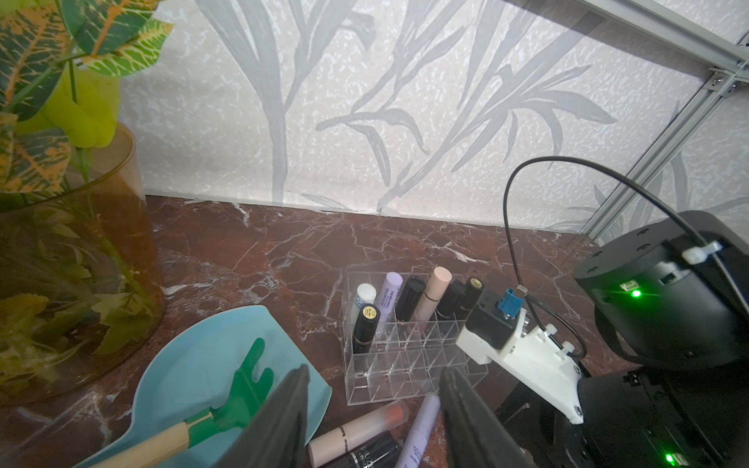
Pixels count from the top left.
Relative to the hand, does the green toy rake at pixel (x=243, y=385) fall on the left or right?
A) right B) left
B)
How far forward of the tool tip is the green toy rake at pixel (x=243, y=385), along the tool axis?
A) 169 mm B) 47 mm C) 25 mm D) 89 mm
D)
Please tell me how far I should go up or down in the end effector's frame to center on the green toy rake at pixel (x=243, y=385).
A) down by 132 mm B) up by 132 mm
A)
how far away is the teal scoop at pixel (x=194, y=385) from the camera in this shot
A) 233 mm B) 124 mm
A)
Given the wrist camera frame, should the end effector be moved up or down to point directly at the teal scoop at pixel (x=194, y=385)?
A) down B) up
A)
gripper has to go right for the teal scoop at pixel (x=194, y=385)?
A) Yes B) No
B)
